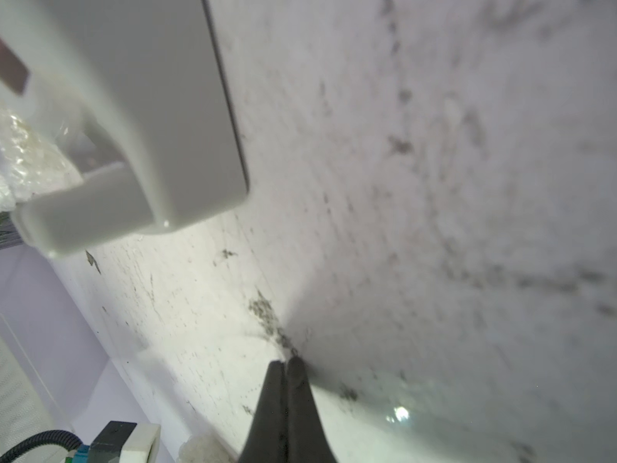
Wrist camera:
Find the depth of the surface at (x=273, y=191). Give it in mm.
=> From the lens, the surface at (x=273, y=191) is about 68 mm away.
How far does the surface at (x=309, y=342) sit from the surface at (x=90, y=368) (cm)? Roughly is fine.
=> The distance from the surface at (x=90, y=368) to the surface at (x=309, y=342) is 80 cm.
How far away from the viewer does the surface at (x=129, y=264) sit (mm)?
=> The surface at (x=129, y=264) lies at roughly 184 mm from the camera.
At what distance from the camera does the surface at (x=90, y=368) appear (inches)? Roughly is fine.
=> Seen from the camera, the surface at (x=90, y=368) lies at a depth of 24 in.
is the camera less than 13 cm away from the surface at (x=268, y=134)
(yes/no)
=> Yes.
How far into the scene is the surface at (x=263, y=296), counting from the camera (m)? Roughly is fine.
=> From the lens, the surface at (x=263, y=296) is about 0.09 m away.
